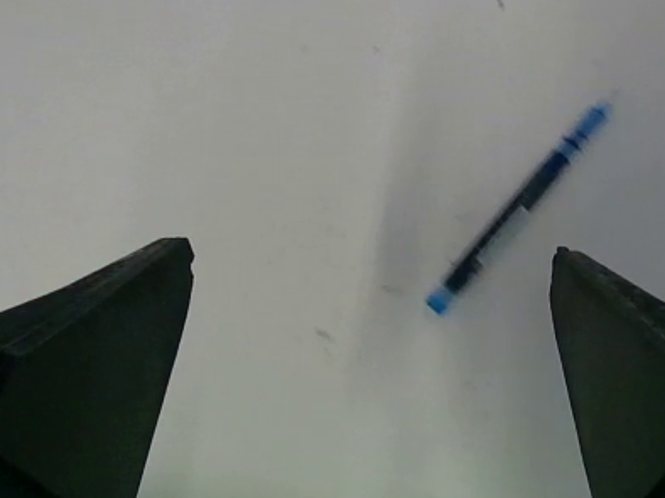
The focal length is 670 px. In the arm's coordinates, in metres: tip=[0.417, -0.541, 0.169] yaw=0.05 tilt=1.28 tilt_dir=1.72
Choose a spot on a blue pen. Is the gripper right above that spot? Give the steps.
Blue pen: pixel (507, 221)
Where the gripper would land: (483, 351)
Error right in the image ≈ 0.013 m
Error up in the image ≈ 0.053 m
Image right, in the arm's axes = (cos(yaw), sin(yaw)) = (cos(0.05), sin(0.05)) = (0.999, 0.050)
Image up, in the arm's axes = (-sin(yaw), cos(yaw)) = (-0.050, 0.999)
Move = error right × image right + error up × image up = 0.013 × (0.999, 0.050) + 0.053 × (-0.050, 0.999) = (0.010, 0.054) m
Goal = tip + move = (0.417, -0.541) + (0.010, 0.054) = (0.427, -0.487) m
Length of the move = √(0.010² + 0.054²) = 0.055 m
Lined up (within 0.02 m)? 0.055 ≥ 0.02, so no
